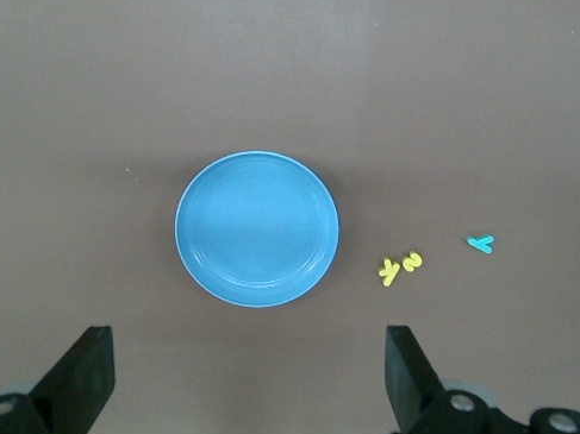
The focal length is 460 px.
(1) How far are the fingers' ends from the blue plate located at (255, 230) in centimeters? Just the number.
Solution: 41.4
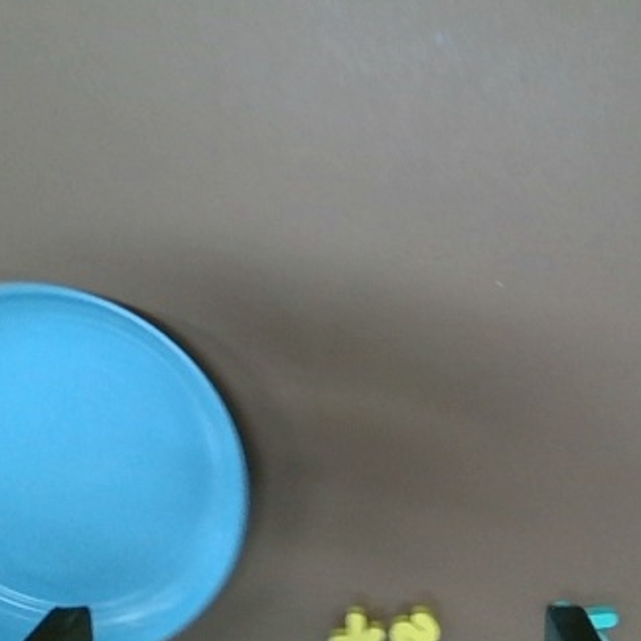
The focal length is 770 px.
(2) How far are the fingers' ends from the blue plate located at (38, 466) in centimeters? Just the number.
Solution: 27.5
